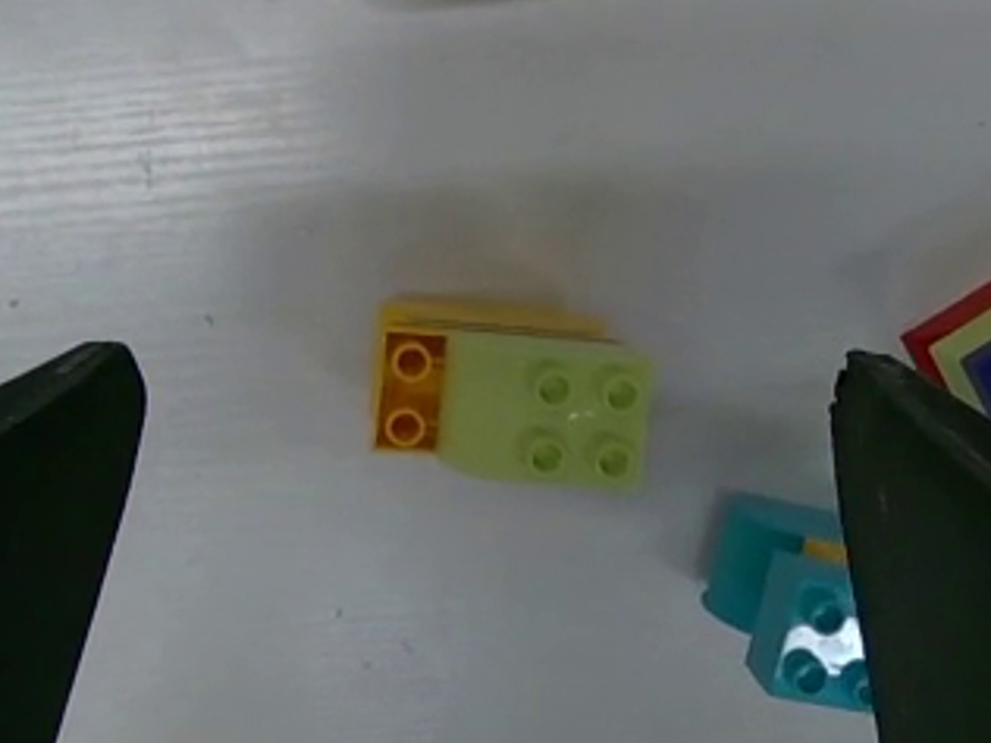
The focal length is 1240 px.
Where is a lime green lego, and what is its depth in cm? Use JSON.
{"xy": [537, 409], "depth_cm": 28.7}
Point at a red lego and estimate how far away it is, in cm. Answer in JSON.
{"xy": [976, 305], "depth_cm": 37.0}
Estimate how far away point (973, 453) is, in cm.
10.5
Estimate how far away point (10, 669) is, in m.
0.115
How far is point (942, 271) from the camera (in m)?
0.379
